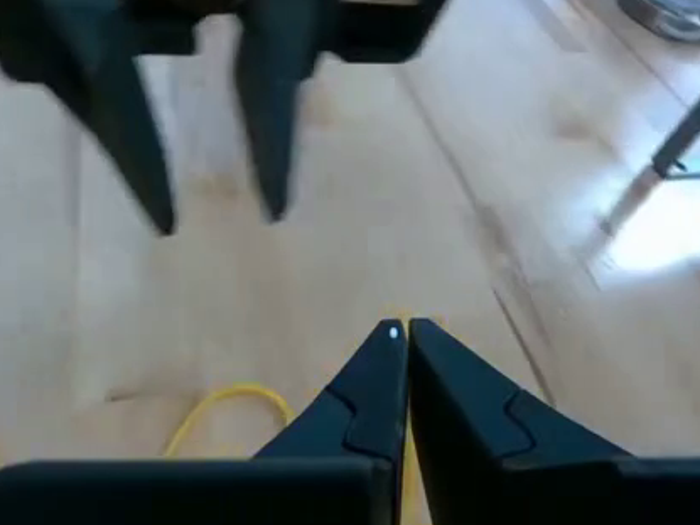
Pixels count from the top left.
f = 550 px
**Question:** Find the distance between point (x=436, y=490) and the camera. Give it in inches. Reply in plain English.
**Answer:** That's 3.5 inches.

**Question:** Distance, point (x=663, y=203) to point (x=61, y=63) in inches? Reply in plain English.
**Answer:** Roughly 12.3 inches.

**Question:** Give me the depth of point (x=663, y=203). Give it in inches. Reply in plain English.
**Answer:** Around 12.5 inches.

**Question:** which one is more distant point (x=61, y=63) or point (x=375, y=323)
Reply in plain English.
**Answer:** The farther one is point (x=375, y=323).

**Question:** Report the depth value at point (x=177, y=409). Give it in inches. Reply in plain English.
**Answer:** 7.8 inches from the camera.

